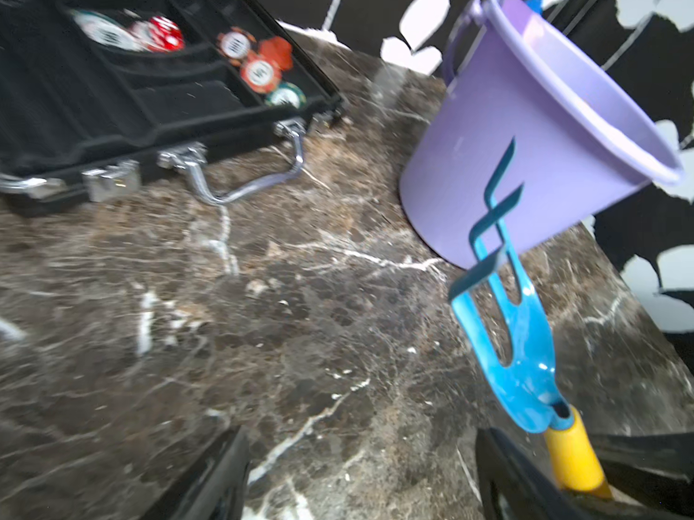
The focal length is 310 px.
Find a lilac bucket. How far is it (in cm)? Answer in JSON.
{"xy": [528, 91], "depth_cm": 21.2}
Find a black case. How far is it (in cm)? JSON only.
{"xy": [58, 106], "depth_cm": 21.1}
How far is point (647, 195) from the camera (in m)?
0.57
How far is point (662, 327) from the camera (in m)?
0.57
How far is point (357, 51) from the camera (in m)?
0.51
